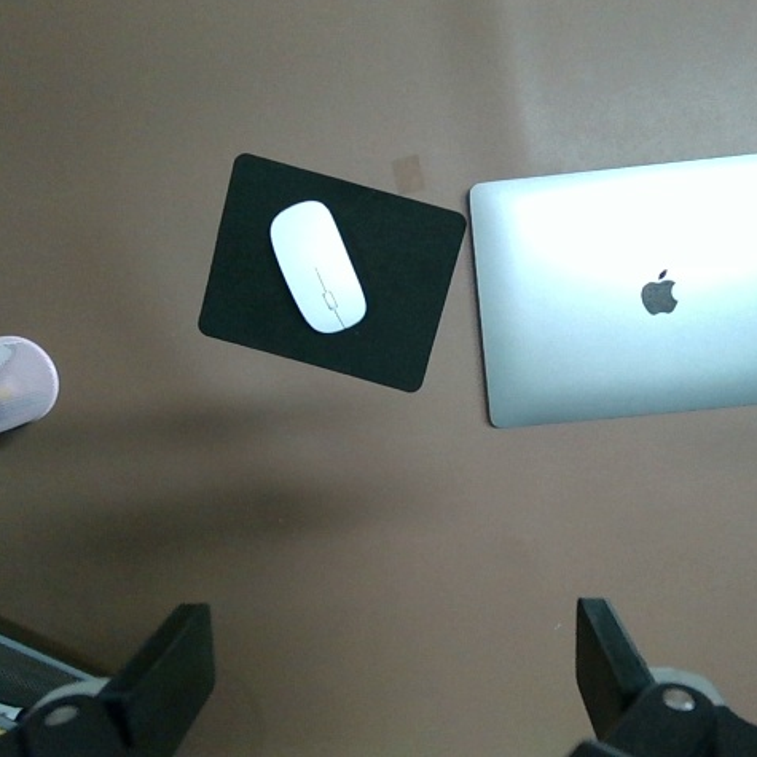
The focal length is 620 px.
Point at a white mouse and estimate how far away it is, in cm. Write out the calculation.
Position in the image: (313, 258)
Opposite edges: (292, 205), (341, 330)
Span in pixels = √((341 − 292)² + (330 − 205)²) = 134 px
Real span ≈ 11.1 cm
Depth = focal length × real span ÷ span in pixels = 620 × 11.1 ÷ 134 = 51.4 cm
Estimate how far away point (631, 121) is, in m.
0.508
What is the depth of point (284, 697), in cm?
60.5
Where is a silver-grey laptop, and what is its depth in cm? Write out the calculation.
Position in the image: (657, 287)
Opposite edges: (650, 166), (674, 409)
Span in pixels = √((674 − 650)² + (409 − 166)²) = 244 px
Real span ≈ 20.7 cm
Depth = focal length × real span ÷ span in pixels = 620 × 20.7 ÷ 244 = 52.6 cm
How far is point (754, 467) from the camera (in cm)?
55.1
